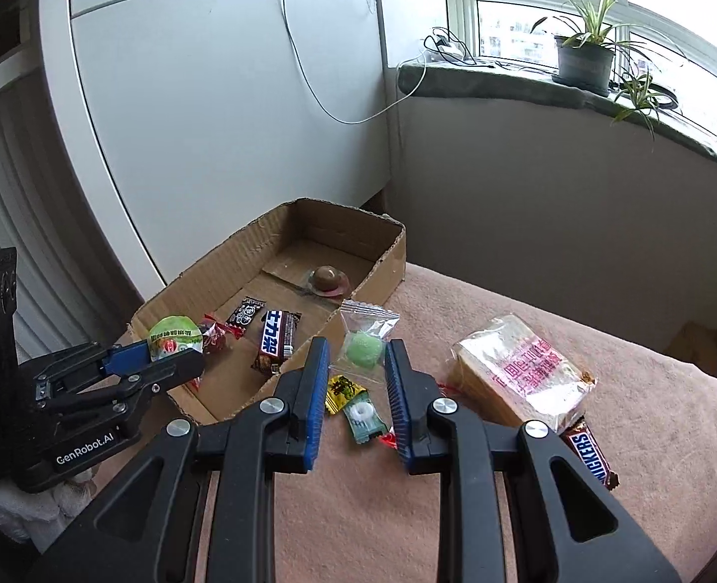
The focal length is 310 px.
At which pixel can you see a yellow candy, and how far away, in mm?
(343, 390), 244 mm

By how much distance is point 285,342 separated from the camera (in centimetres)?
26.2

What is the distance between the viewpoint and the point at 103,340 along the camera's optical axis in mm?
401

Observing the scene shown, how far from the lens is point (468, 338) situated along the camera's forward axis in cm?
23.0

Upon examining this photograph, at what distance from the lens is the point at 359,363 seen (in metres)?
0.122

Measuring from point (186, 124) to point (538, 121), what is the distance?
2.075ft

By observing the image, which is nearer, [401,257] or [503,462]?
[503,462]

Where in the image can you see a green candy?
[364, 346]

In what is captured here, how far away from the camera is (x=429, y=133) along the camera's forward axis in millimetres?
645

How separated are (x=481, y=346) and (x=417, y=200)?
25.23 inches

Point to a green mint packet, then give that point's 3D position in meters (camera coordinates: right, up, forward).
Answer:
[364,415], at (0.005, -0.098, 0.229)

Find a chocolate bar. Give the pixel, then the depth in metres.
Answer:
[274, 341], 0.261 metres

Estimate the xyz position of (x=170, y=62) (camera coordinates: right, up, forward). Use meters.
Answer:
(-0.229, 0.273, 0.240)

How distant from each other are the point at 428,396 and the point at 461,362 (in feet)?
0.496

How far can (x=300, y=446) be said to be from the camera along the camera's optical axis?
6.9 centimetres

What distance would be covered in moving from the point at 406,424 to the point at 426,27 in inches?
40.15

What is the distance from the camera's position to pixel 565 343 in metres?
0.253

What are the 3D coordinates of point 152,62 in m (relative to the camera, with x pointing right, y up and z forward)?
(-0.243, 0.263, 0.221)

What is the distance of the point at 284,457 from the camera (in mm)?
66

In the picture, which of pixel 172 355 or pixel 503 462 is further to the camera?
pixel 172 355

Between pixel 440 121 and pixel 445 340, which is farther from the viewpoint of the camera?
pixel 440 121

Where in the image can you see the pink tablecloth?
(650, 515)

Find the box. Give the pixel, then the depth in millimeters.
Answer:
(232, 263), 334 millimeters
